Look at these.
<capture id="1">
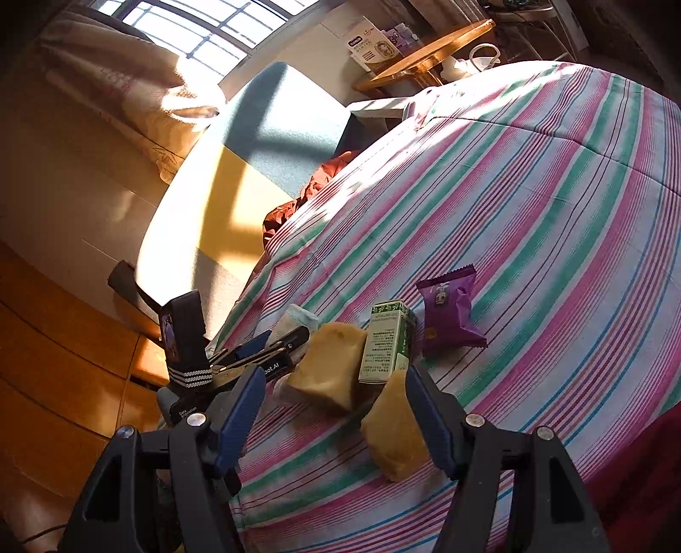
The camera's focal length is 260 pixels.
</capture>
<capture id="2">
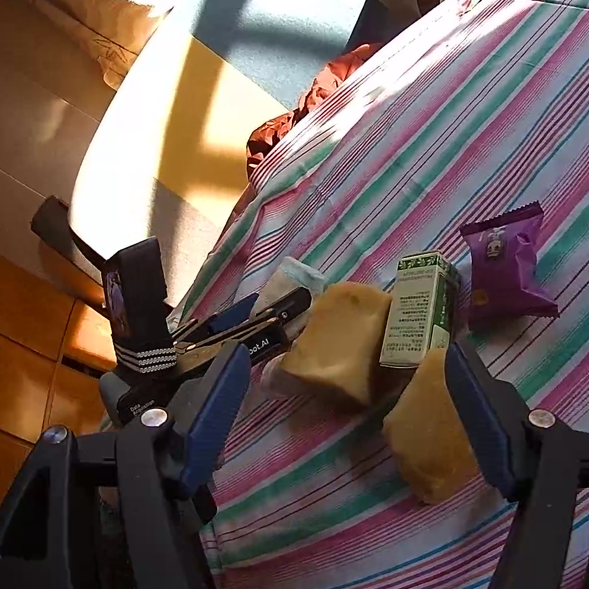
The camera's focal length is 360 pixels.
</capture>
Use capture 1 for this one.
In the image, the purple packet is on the right.
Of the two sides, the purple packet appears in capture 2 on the right.
